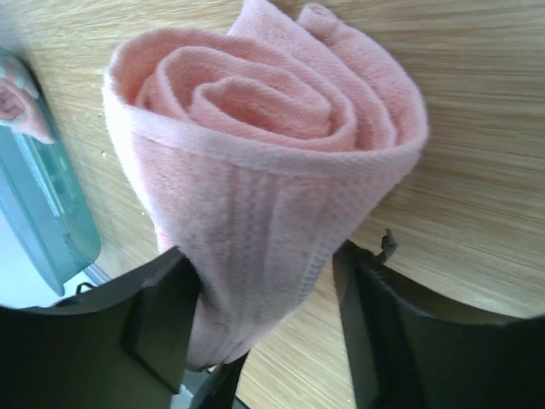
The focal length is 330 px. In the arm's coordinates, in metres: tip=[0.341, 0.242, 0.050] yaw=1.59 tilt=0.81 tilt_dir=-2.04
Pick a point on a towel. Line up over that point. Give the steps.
Towel: pixel (318, 131)
Spot straight below the gripper: (316, 213)
Gap right in the picture ≈ 0.023 m
Gap up in the picture ≈ 0.058 m
Picture right, in the arm's axes = (cos(yaw), sin(yaw)) = (cos(1.59), sin(1.59)) = (-0.019, 1.000)
Picture up, in the arm's axes = (-sin(yaw), cos(yaw)) = (-1.000, -0.019)
Move = gap right × picture right + gap up × picture up = 0.023 × (-0.019, 1.000) + 0.058 × (-1.000, -0.019) = (-0.058, 0.022) m
New position = tip + move = (0.341, 0.242) + (-0.058, 0.022) = (0.283, 0.264) m
Length of the move = √((-0.058)² + 0.022²) = 0.062 m
Lined up already (within 0.02 m)? 0.062 ≥ 0.02, so no
